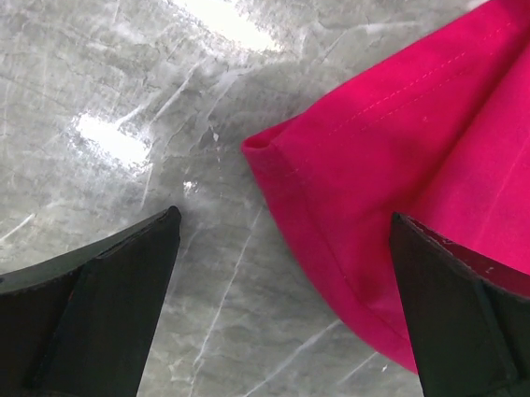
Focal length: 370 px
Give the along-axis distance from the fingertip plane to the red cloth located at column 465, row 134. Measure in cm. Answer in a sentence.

The fingertips would draw even with the red cloth located at column 465, row 134 after a forward move of 3.1 cm.

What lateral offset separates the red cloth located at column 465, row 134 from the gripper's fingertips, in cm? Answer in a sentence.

The lateral offset of the red cloth located at column 465, row 134 from the gripper fingertips is 7.7 cm right.

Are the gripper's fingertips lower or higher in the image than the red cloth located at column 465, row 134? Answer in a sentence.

In the image, the gripper's fingertips appear lower than the red cloth located at column 465, row 134.

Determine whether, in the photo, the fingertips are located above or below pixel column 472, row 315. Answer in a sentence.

In the photo, the fingertips are above pixel column 472, row 315.

